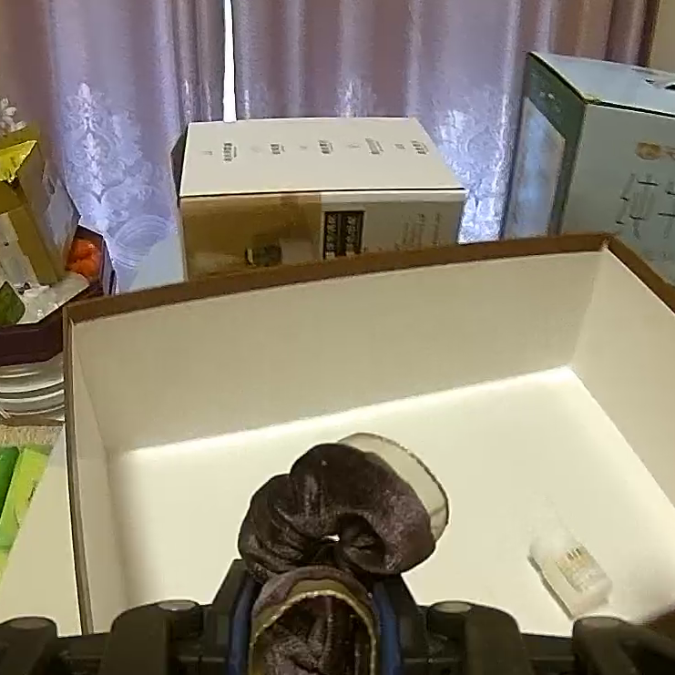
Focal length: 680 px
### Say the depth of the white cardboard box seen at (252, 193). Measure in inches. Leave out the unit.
15.6

